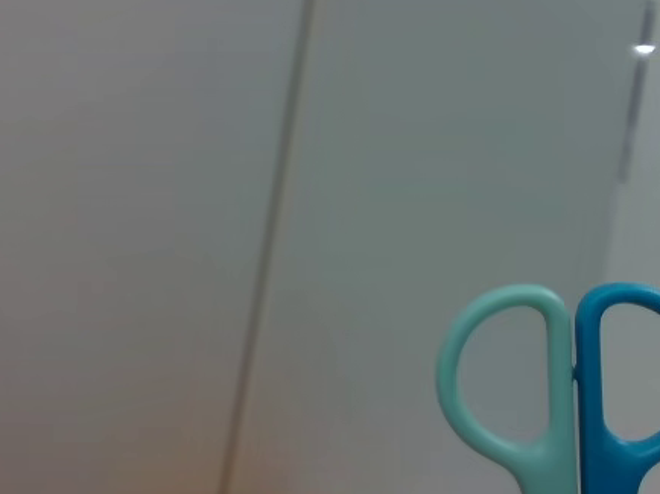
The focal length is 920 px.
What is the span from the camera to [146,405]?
0.428 meters

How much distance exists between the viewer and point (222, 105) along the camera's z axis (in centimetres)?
43.6

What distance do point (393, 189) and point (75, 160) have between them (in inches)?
8.35

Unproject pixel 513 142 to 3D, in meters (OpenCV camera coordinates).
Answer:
(0.126, -0.073, 0.633)

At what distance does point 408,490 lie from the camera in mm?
596

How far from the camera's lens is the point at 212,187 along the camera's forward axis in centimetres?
43.8

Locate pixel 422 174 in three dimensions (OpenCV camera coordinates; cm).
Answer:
(5.6, -4.4, 56.0)

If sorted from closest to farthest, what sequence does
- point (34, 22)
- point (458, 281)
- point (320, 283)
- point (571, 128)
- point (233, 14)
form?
1. point (34, 22)
2. point (233, 14)
3. point (320, 283)
4. point (458, 281)
5. point (571, 128)

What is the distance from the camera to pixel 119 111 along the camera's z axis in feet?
1.296

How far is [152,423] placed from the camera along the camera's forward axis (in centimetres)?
43.2

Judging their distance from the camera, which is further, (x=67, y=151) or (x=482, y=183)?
(x=482, y=183)

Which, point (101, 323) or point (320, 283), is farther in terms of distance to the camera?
point (320, 283)

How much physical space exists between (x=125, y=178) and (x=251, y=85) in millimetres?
84

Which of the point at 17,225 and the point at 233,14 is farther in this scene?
the point at 233,14

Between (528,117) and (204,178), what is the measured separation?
0.968 feet

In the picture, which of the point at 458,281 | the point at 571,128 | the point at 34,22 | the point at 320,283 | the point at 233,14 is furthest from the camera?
the point at 571,128

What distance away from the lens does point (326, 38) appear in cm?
48.1

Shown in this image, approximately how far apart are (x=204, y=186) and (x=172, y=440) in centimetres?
12.0

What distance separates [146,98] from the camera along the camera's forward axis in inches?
15.90

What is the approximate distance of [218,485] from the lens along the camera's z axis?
46.7cm

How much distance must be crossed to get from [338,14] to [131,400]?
0.730ft

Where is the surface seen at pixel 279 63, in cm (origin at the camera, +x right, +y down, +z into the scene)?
(-2.5, -9.2, 46.0)

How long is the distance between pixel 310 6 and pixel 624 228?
408 mm
